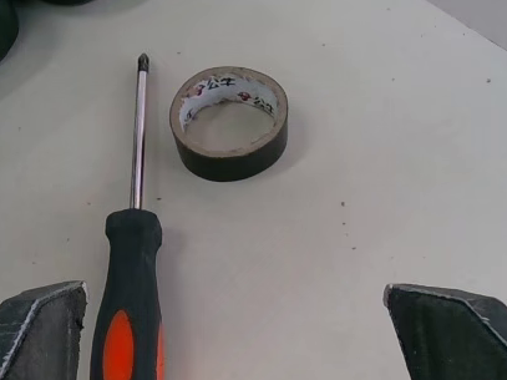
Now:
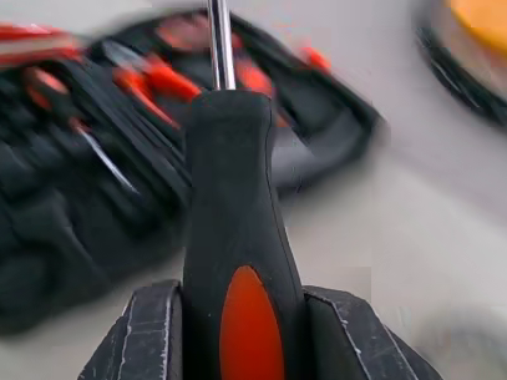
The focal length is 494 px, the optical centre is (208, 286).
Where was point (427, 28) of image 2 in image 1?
out of view
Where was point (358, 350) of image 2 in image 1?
on the gripper
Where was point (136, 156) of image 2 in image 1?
out of view
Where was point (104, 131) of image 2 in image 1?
out of view
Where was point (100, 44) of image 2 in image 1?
out of view
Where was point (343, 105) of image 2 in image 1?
out of view
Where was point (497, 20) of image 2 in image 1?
out of view
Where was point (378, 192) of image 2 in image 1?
out of view
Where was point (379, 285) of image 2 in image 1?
[205, 48]
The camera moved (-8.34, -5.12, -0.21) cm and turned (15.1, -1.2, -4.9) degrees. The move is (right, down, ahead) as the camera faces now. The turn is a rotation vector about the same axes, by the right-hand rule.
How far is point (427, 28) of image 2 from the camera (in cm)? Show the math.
Match in image 1: out of view, so can't triangulate
Depth ≈ 41.3 cm
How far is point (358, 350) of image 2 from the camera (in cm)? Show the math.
Match in image 1: it moves with the camera, so can't triangulate
Depth ≈ 7.1 cm
